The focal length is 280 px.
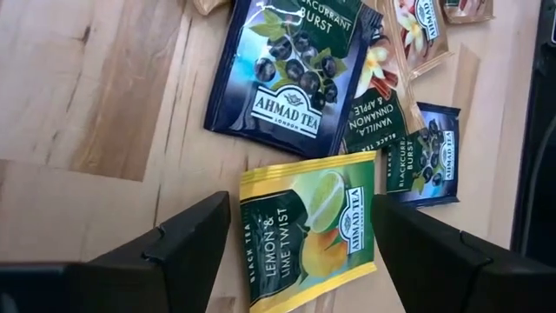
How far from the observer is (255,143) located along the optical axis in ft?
0.38

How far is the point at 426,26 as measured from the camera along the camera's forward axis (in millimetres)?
163

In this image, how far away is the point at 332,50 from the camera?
12.4 centimetres

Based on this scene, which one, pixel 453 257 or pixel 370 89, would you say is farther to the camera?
pixel 370 89

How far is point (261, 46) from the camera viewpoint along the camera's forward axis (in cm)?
10.7

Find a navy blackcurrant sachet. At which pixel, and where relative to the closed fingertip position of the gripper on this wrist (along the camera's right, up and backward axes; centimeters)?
(291, 70), offset (-0.5, 5.5, -0.5)

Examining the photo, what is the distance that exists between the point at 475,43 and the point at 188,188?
224 mm

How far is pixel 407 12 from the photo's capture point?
0.15 metres

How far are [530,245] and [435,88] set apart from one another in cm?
22.0

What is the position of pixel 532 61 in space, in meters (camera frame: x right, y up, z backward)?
(0.238, 0.092, -0.262)

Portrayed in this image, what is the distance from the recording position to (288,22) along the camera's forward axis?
112 millimetres

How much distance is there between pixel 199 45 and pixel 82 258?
0.260ft

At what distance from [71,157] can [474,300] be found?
11.0 cm

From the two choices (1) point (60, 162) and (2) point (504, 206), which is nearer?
(1) point (60, 162)

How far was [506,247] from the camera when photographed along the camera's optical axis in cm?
26.5

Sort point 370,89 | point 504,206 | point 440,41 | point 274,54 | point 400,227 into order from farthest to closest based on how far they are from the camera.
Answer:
point 504,206 → point 440,41 → point 370,89 → point 274,54 → point 400,227

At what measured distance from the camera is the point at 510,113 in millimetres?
244

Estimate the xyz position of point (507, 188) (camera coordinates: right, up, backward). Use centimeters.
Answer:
(20.9, -2.6, -25.5)
